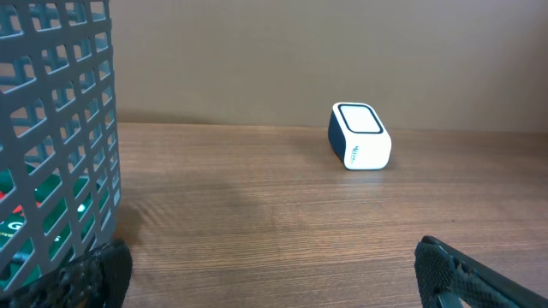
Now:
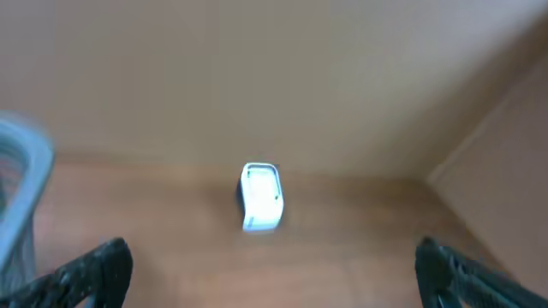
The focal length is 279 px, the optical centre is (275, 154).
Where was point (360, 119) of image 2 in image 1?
[462, 43]
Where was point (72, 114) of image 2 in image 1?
[157, 67]
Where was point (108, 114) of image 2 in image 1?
[189, 64]
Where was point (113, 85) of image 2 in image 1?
[192, 28]
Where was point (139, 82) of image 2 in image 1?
[215, 21]
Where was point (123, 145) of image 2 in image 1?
[205, 103]
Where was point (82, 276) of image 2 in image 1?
on the gripper
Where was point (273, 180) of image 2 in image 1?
[371, 116]
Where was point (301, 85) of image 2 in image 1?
[384, 2]
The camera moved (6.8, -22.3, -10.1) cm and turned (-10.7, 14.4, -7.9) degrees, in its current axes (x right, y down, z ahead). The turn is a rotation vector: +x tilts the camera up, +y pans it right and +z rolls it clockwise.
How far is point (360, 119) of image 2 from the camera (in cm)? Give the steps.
Same point in image 1: (462, 43)
Lens distortion: small
Corrected for the turn = (462, 43) rotated by (10.7, -14.4, 7.9) degrees = (399, 19)
Shift in y = 19 − 119 = -100 px
Pixels from centre = 19 − 154 = -135 px
Depth = (focal length × move down − pixels from centre × move ahead) ÷ shift = (279 × (-22.3) − (-135) × (-10.1)) ÷ (-100) = (-6221.7 − 1363.5) ÷ (-100) = -7585.2 ÷ (-100) = 75.9 cm
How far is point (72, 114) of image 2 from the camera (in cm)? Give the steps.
Same point in image 1: (157, 67)
Lens distortion: small
Corrected for the turn = (157, 67) rotated by (10.7, -14.4, 7.9) degrees = (67, -41)
Shift in y = -41 − 114 = -155 px
Pixels from centre = -41 − 154 = -195 px
Depth = (focal length × move down − pixels from centre × move ahead) ÷ shift = (279 × (-22.3) − (-195) × (-10.1)) ÷ (-155) = (-6221.7 − 1969.5) ÷ (-155) = -8191.2 ÷ (-155) = 52.8 cm
